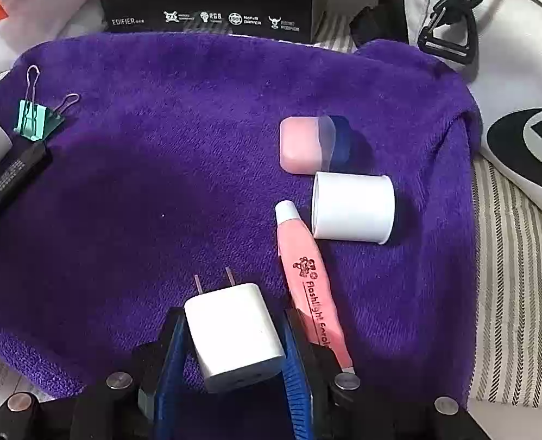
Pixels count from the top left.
Q1. What's the range from the camera to the purple towel @ (145,201)?
A1. 0.158 meters.

Q2. If you measured from the camera, would the pink pen @ (311,287) or the spot at (497,274) be closer?
A2. The pink pen @ (311,287).

Q3. Does the spot at (145,276) fall at a range of less than 0.06 meters from the camera? Reply YES or NO.
A3. NO.

Q4. In the actual world, the spot at (465,340) is how far from the spot at (145,276)?
A4. 0.128 meters.

Q5. Need depth of the spot at (237,344) from the camera.
A5. 0.097 meters.

